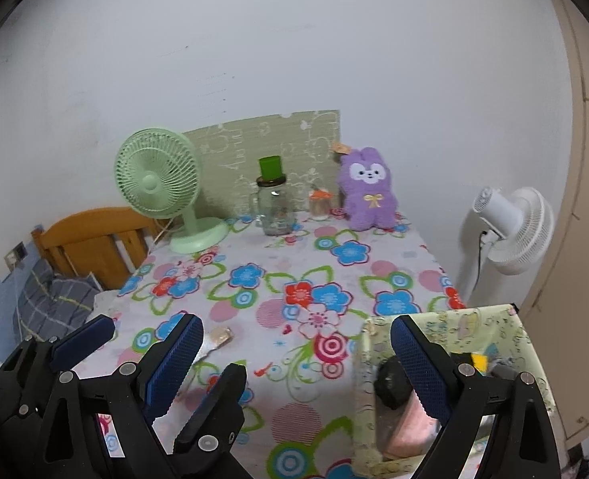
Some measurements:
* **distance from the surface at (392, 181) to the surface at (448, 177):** 194 mm
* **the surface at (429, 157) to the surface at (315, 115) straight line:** 352 mm
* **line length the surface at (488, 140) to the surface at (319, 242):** 656 mm
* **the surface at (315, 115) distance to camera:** 586 mm
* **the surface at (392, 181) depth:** 664 mm
